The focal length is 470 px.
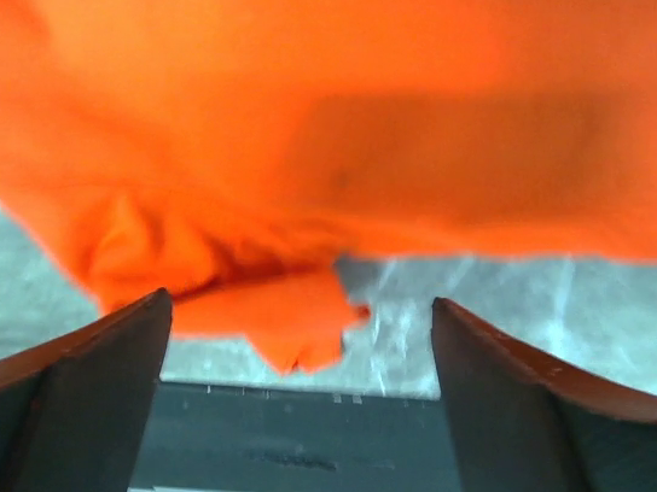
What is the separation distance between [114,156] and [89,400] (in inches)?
4.11

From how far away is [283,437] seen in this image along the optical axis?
11.37 inches

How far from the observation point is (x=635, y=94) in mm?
151

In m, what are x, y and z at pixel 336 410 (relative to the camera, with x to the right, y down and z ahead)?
(0.005, 0.095, 0.271)

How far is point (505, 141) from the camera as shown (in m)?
0.161

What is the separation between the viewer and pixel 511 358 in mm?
94

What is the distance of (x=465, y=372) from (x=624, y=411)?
2.11 inches

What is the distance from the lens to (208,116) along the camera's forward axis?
162 millimetres

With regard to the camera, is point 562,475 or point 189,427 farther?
point 189,427

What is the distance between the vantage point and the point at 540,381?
0.268 feet

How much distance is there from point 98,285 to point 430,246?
0.439 ft

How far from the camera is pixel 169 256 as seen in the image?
7.43 inches

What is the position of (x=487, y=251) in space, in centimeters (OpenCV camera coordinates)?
(6.3, 0.2, 18.9)

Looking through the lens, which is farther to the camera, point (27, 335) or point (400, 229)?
point (27, 335)

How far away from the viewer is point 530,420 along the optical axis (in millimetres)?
80

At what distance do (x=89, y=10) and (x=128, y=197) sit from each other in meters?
0.064

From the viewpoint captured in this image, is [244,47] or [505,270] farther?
[505,270]
